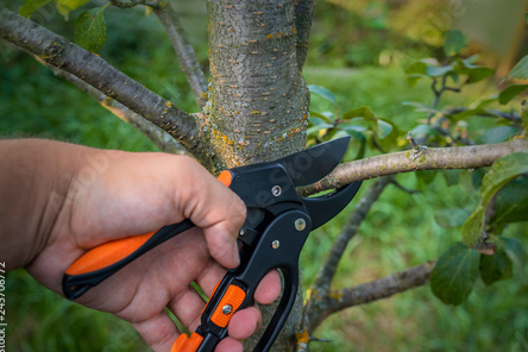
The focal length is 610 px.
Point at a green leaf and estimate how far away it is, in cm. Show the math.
Location: (492, 187)
Edges: (462, 240), (522, 152)
Apparent size = √((522 - 462)² + (240 - 152)²) = 107 px
Actual size ≈ 5.1 cm
Distance = focal length · actual size / apparent size = 610 · 5.1 / 107 = 29.1 cm
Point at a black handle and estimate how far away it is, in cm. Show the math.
Location: (102, 274)
Edges: (63, 291), (190, 221)
Apparent size = √((190 - 63)² + (291 - 221)²) = 145 px
Actual size ≈ 8.2 cm
Distance = focal length · actual size / apparent size = 610 · 8.2 / 145 = 34.5 cm
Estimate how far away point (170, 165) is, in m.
0.358
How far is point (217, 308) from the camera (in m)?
0.394
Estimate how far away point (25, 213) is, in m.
0.354
